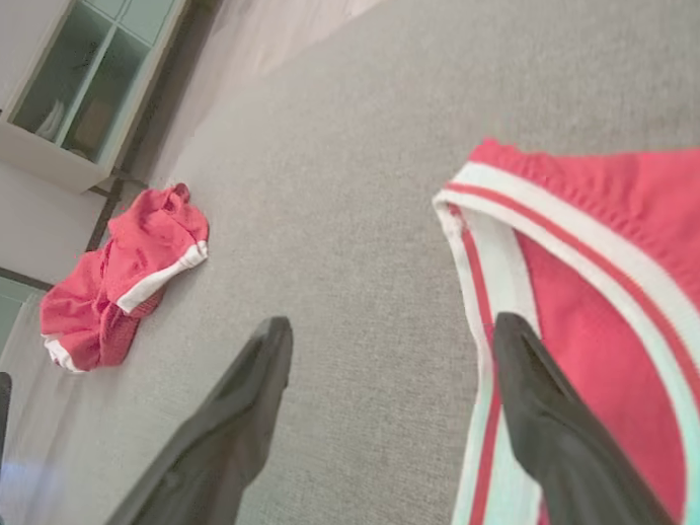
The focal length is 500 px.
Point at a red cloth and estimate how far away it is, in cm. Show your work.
Location: (102, 299)
Edge pixels: (55, 360), (191, 205)
Apparent span = √((191 − 55)² + (360 − 205)²) = 206 px
Physical span ≈ 19.2 cm
Depth = focal length × physical span ÷ apparent span = 500 × 19.2 ÷ 206 = 46.6 cm
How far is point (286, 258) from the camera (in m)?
0.316
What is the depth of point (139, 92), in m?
1.901
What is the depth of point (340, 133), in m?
0.323
